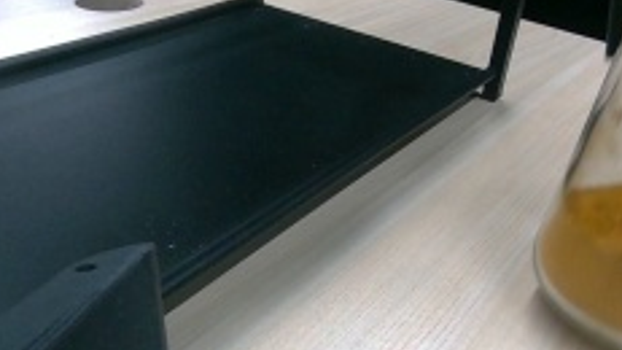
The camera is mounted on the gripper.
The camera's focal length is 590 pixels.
Q1. I'd like the distance from the camera to pixel x=192, y=294. Answer in millimetres. A rough figure will do.
A1. 191 mm

Q2. In this image, is pixel x=526, y=327 over 80 mm away from the camera? (Y/N)
A2. Y

Q3. What depth does the camera see pixel x=297, y=30 at, in millimetres? A rough figure will do.
A3. 392 mm

Q4. How far does pixel x=297, y=30 sit from pixel x=526, y=327, in millimetres? A rough figure will do.
A4. 265 mm

Q5. From where this photo was taken, how far away is pixel x=502, y=219, in millimetres? A rough figure will do.
A5. 235 mm

